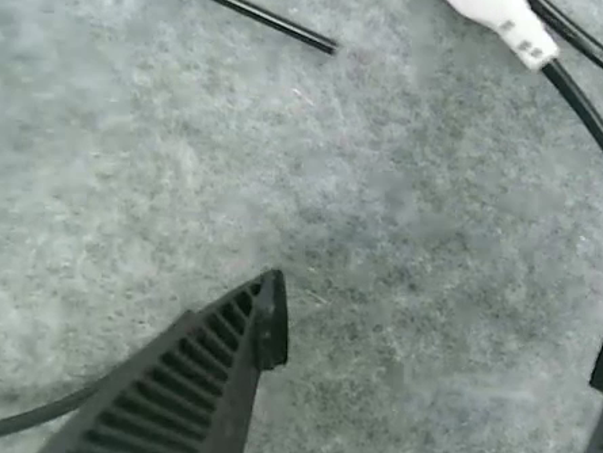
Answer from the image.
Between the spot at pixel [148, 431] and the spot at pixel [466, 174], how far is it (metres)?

approx 0.110 metres

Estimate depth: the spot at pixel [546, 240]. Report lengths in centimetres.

Close to 16.4 centimetres.

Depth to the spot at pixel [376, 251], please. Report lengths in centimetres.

That's 15.9 centimetres.

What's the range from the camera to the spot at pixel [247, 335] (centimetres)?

Close to 11.2 centimetres.

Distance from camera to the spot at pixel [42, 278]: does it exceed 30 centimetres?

No.

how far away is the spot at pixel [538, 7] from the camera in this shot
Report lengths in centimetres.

Close to 17.6 centimetres.

